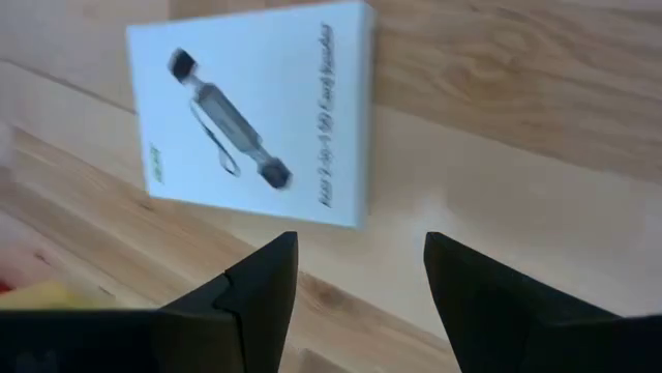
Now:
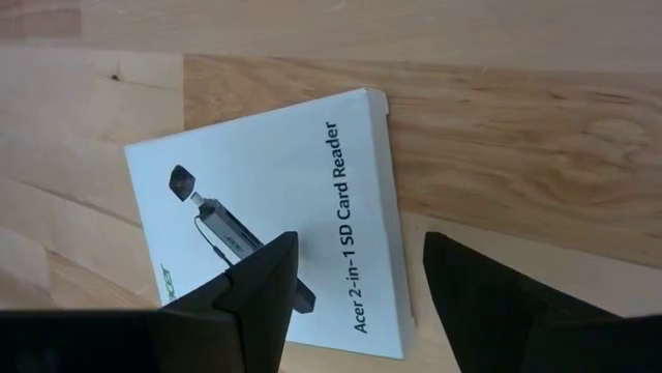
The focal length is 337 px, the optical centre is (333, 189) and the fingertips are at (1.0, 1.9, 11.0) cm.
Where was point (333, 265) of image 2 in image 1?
[307, 146]
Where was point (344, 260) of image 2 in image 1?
[318, 142]
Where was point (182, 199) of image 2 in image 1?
[179, 81]
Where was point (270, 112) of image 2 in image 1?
[269, 11]
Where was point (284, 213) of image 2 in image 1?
[273, 99]
